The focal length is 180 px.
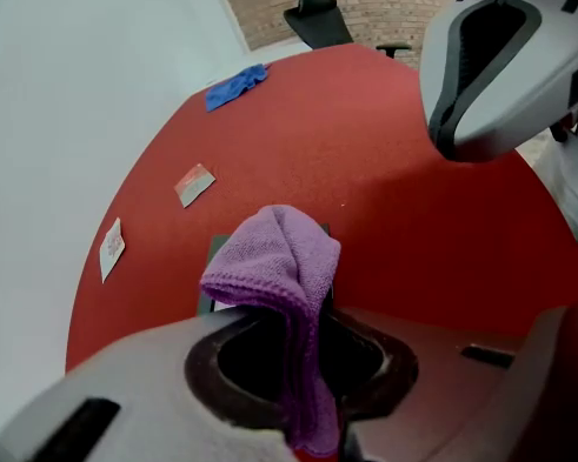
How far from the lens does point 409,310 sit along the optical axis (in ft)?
0.35

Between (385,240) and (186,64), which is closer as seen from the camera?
(385,240)

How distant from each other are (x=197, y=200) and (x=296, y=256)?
0.19 metres

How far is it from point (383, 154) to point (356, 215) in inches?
3.56

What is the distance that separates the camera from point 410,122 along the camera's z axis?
189mm

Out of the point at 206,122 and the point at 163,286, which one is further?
the point at 206,122

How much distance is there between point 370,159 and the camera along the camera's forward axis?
0.18 m

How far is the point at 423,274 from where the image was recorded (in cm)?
11.5

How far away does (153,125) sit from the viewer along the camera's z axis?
48.1 centimetres

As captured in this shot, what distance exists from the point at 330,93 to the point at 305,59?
1.257 ft

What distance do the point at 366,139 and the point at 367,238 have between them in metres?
0.14

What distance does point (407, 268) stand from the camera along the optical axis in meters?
0.12

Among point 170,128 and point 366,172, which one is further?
point 170,128

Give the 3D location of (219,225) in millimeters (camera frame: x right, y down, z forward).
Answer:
(-80, -6, 198)

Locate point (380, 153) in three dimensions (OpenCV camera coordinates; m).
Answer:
(0.107, -0.089, 0.179)

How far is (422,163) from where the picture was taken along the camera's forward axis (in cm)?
15.6

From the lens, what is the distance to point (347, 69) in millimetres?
329

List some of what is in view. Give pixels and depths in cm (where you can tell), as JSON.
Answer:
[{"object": "purple cloth", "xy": [279, 265], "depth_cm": 9.5}, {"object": "office chair", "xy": [319, 17]}]
